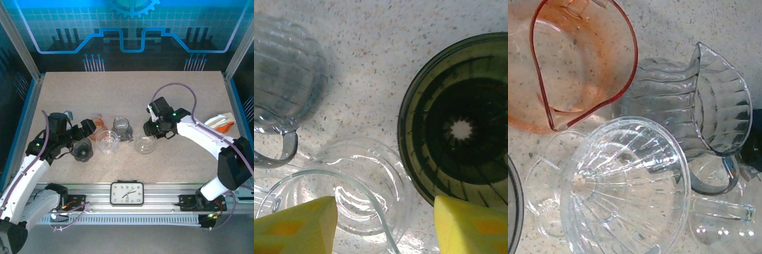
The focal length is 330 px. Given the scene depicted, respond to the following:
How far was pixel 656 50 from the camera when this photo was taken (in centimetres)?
34.7

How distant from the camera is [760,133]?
42.0cm

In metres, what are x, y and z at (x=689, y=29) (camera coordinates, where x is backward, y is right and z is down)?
(-0.379, 0.064, -0.113)

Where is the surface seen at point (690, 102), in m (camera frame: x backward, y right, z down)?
(-0.242, 0.041, -0.018)

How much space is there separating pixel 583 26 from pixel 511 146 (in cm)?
11.6

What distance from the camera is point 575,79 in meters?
0.286

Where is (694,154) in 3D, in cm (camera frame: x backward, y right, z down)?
(-26.9, 4.8, 2.2)

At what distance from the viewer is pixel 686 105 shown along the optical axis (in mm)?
245

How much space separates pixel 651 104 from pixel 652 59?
8.7 centimetres

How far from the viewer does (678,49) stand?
1.203 feet

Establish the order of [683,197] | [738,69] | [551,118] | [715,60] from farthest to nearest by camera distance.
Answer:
[738,69] > [715,60] > [683,197] > [551,118]

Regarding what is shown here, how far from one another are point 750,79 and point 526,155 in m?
0.322

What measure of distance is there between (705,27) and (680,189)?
0.763ft

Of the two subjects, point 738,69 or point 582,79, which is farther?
point 738,69

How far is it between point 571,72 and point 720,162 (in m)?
0.150

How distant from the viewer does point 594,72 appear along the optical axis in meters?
0.297

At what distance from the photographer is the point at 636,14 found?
331 mm

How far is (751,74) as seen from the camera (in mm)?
452

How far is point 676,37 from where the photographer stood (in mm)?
365

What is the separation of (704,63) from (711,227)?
0.655 feet

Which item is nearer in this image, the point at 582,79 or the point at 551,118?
the point at 551,118

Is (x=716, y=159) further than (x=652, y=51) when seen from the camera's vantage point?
No

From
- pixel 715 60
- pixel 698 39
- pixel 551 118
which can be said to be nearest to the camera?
pixel 551 118
